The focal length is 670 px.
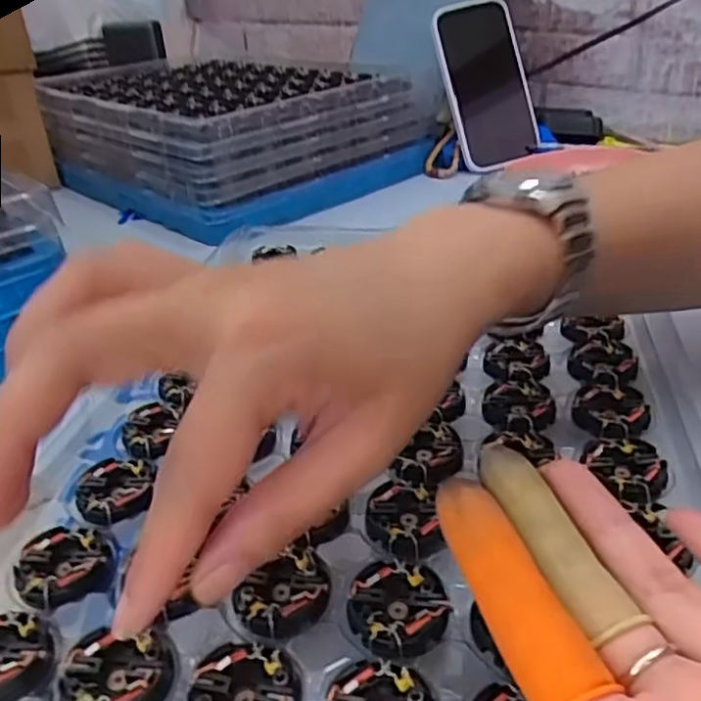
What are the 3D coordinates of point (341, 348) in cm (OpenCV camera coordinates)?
(-0.2, -0.1, 17.8)

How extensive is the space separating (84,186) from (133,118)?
12.8 centimetres

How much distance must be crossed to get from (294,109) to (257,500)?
1.429 feet

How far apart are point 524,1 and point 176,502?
715 mm

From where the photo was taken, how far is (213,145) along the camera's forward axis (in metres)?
0.499

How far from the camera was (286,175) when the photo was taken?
549 millimetres

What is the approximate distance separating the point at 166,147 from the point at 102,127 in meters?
0.106

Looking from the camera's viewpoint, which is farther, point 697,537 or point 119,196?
point 119,196

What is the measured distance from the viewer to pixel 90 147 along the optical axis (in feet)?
1.991

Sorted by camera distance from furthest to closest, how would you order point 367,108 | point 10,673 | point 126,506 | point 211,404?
point 367,108 > point 126,506 > point 10,673 > point 211,404

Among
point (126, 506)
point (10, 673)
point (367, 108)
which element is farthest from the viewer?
point (367, 108)

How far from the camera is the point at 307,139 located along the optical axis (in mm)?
559

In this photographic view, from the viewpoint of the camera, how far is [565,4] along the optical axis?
69.4 centimetres

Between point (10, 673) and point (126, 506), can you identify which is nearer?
point (10, 673)

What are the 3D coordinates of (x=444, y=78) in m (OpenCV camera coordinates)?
(0.089, -0.257, 0.634)

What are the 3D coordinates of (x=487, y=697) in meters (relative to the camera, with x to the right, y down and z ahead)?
(0.038, 0.095, 0.185)

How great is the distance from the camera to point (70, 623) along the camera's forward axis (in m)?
0.232

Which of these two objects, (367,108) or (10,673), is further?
(367,108)

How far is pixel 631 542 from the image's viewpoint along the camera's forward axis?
0.595ft

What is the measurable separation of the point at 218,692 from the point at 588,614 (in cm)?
10.5

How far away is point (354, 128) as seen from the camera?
0.587m

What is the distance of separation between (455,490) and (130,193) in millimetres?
494

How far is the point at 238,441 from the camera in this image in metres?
0.170
